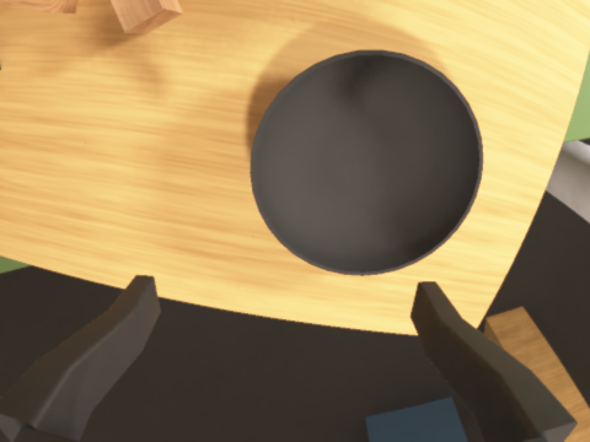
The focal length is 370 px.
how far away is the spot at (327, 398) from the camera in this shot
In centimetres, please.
144.5cm
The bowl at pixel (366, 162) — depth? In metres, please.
0.253m
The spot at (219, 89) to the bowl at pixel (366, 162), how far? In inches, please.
4.4in
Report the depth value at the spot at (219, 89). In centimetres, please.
23.4cm
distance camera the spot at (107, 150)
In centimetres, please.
25.1cm
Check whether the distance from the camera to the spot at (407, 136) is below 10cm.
no
